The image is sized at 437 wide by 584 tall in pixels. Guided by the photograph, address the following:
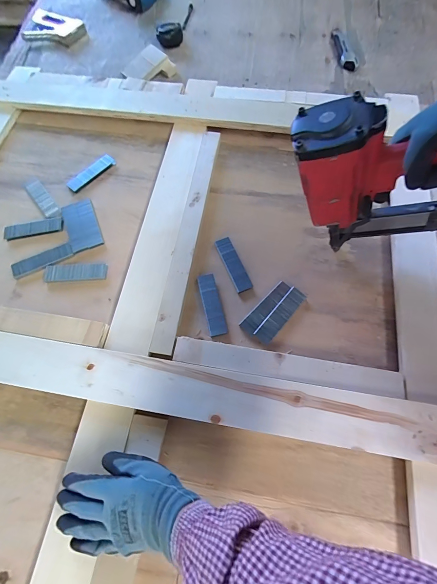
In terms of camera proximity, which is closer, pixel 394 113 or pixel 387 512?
pixel 387 512

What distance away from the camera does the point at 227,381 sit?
0.385 metres

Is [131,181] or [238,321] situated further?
[131,181]

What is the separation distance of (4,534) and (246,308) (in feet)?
1.462

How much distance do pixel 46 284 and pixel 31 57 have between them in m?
0.712

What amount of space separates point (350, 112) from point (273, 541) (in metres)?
0.394

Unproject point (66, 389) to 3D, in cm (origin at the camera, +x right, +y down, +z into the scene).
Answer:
(-21.4, 13.7, 38.8)

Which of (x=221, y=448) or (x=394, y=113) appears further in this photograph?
(x=394, y=113)

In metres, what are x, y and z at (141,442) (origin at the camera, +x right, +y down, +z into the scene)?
(-0.107, 0.208, 0.380)

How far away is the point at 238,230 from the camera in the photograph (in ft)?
1.688

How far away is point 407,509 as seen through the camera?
1.173ft

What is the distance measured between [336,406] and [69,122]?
30.04 inches

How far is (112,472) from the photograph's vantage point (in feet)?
1.079

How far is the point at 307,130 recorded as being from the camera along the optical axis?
0.990 feet

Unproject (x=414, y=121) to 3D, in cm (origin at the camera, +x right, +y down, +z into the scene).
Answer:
(21.5, -18.7, 30.1)

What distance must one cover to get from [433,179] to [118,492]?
490 millimetres

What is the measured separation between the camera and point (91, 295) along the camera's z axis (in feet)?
1.564

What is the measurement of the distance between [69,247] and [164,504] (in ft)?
1.410

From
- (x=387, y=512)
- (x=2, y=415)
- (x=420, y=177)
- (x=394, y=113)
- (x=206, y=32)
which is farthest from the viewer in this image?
(x=206, y=32)

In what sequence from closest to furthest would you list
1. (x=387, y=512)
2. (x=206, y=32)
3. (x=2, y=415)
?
1. (x=387, y=512)
2. (x=2, y=415)
3. (x=206, y=32)

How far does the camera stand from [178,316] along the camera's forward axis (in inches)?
17.32

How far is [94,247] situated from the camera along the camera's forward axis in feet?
1.647

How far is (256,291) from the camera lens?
468 mm
